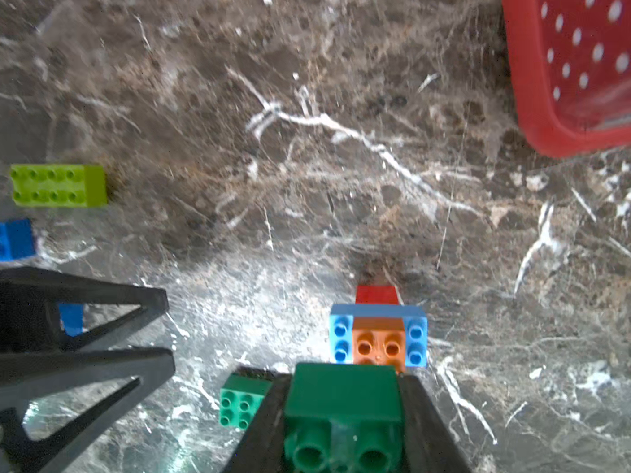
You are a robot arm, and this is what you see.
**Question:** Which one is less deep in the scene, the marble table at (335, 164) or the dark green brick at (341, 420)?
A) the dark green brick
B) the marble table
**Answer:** A) the dark green brick

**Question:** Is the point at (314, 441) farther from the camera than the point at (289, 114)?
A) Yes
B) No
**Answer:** B) No

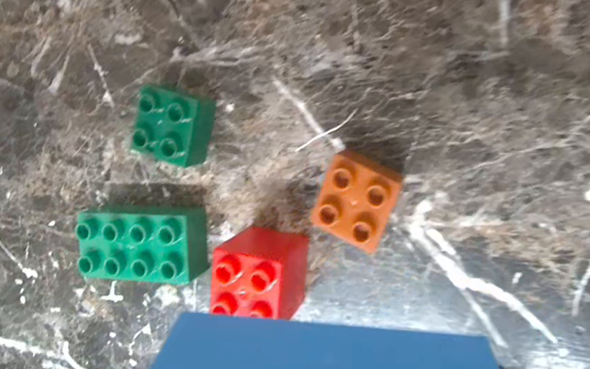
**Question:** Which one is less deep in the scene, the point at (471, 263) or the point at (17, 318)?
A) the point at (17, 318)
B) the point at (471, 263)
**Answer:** B) the point at (471, 263)

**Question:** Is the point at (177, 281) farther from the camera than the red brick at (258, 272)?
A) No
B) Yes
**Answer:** B) Yes

